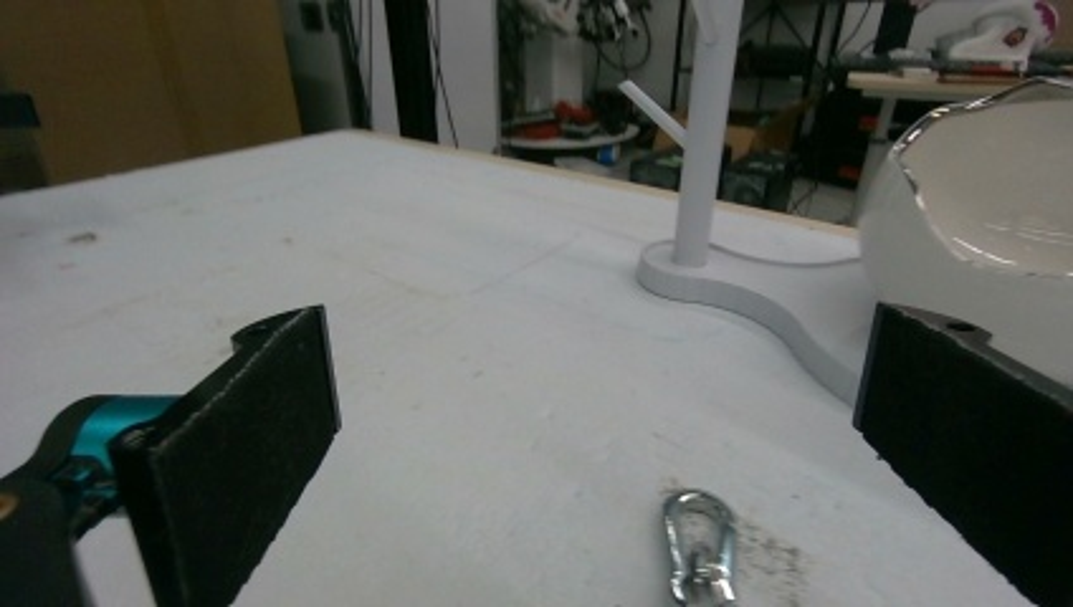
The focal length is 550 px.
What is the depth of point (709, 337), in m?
0.277
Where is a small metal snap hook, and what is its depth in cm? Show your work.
Position in the image: (702, 542)
Edges: (669, 547), (735, 547)
Size in the image = 735 - 669 = 66 px
Physical size ≈ 2.0 cm
Depth = focal length * physical size / size in the image = 550 * 2.0 / 66 = 16.7 cm
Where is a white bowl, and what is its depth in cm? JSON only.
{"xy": [988, 206], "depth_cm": 25.5}
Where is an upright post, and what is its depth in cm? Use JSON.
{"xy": [707, 130], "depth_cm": 28.8}
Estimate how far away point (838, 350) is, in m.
0.242
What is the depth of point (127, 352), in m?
0.271
